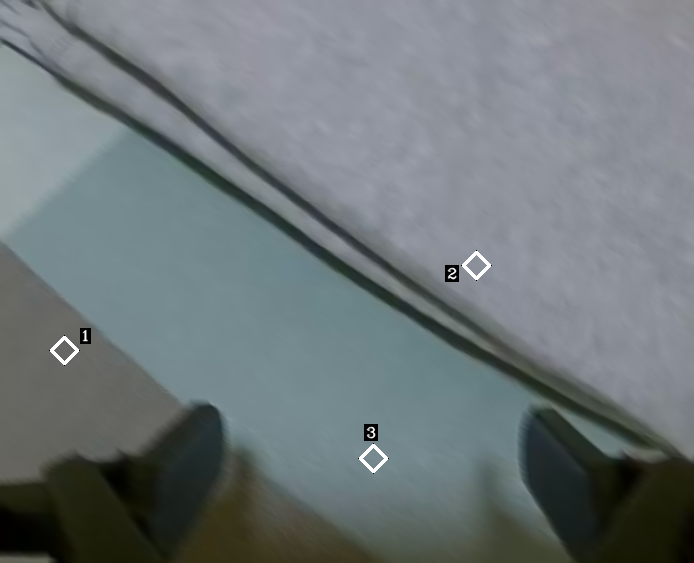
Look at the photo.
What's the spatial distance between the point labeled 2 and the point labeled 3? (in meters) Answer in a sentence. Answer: It's about 0.068 m.
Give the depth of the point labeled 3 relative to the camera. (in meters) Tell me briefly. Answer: Estimated at 0.214 m.
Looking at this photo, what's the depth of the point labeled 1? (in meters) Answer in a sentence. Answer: Its depth is about 0.199 m.
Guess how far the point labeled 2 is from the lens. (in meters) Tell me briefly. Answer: Roughly 0.225 m from the viewpoint.
